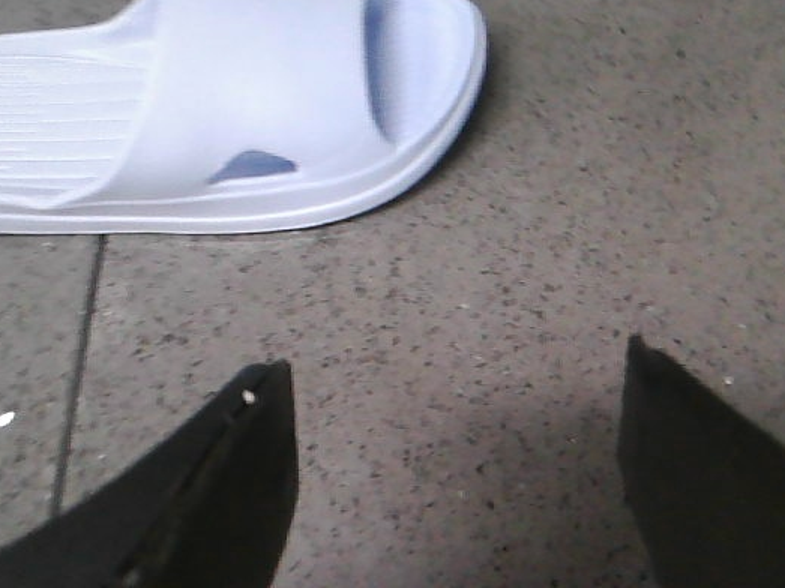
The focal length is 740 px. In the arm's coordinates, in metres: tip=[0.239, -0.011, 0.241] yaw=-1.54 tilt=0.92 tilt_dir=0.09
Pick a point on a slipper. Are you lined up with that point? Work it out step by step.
Slipper: pixel (246, 101)
Where the gripper would land if it went straight down: (492, 542)
Offset right in the image ≈ -0.079 m
Offset up in the image ≈ 0.136 m
Image right, in the arm's axes = (cos(yaw), sin(yaw)) = (cos(-1.54), sin(-1.54)) = (0.031, -1.000)
Image up, in the arm's axes = (-sin(yaw), cos(yaw)) = (1.000, 0.031)
Move = offset right · image right + offset up · image up = -0.079 · (0.031, -1.000) + 0.136 · (1.000, 0.031) = (0.134, 0.083) m
Goal = tip + move = (0.239, -0.011) + (0.134, 0.083) = (0.373, 0.072) m
Distance to move = √(0.134² + 0.083²) = 0.158 m
Lined up (within 0.02 m)? 0.158 ≥ 0.02, so no
